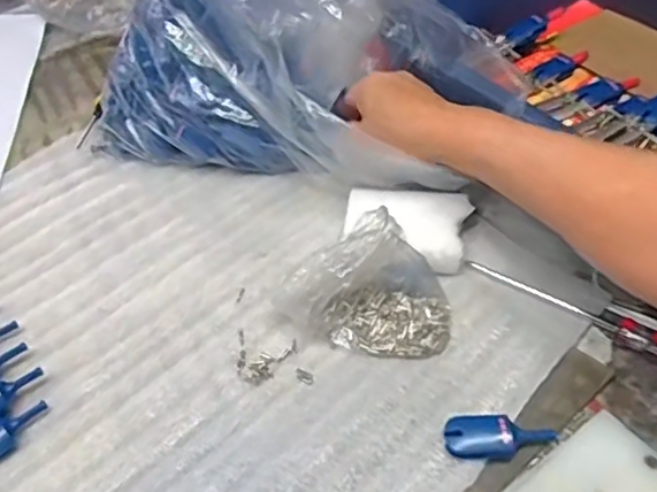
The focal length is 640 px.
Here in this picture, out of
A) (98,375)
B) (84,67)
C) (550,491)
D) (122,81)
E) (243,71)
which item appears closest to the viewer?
(550,491)

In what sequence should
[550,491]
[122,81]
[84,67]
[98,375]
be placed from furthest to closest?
[84,67], [122,81], [98,375], [550,491]

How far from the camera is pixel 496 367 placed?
38.3 centimetres

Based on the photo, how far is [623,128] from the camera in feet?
1.65

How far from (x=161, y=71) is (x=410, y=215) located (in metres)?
0.22

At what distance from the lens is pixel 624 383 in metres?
0.38

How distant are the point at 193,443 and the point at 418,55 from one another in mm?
323

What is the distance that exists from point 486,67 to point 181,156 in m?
0.24

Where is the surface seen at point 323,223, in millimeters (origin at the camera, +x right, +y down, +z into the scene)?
(-3, -17, 472)

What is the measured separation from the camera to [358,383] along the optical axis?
1.246 ft

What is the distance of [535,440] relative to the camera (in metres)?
0.35

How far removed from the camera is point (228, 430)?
1.189 ft

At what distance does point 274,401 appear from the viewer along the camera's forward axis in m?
0.37

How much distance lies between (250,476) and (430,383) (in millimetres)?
117

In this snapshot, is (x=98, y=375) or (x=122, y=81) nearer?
(x=98, y=375)

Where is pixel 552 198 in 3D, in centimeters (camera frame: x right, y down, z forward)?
(11.9, -2.5, 34.3)

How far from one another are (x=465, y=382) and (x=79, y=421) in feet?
0.74

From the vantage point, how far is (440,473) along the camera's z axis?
0.34 meters

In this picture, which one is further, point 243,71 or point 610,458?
point 243,71

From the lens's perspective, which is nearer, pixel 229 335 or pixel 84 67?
pixel 229 335

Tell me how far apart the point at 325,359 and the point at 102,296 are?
0.16 m

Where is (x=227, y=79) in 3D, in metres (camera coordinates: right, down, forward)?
(-0.074, -0.121, 0.463)

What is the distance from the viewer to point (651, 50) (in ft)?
1.96
